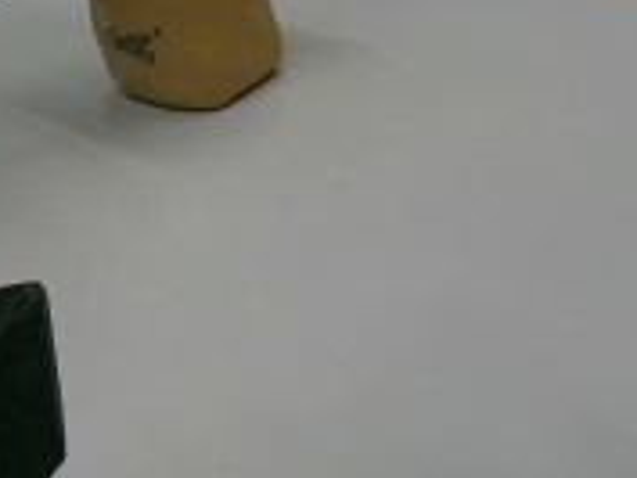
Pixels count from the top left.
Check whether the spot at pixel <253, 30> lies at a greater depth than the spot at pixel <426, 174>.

yes

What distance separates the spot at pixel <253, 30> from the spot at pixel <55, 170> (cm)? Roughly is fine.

approximately 10cm

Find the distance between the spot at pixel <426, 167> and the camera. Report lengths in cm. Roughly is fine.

approximately 29cm

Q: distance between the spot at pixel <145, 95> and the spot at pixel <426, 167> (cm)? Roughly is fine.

approximately 14cm

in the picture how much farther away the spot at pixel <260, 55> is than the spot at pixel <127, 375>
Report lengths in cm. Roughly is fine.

approximately 13cm

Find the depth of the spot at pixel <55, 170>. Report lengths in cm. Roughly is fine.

approximately 33cm

